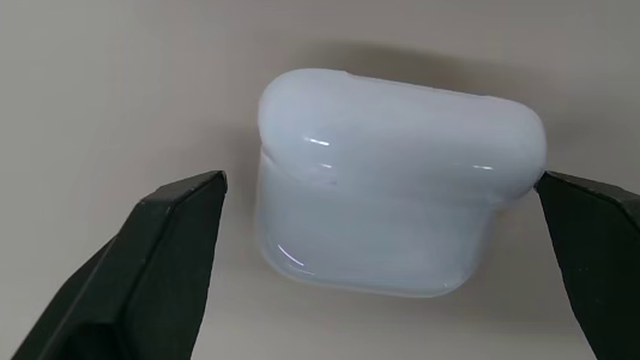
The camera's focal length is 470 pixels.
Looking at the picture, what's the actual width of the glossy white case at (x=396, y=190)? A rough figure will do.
~47 millimeters
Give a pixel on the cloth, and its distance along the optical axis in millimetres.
I can't spot any cloth.
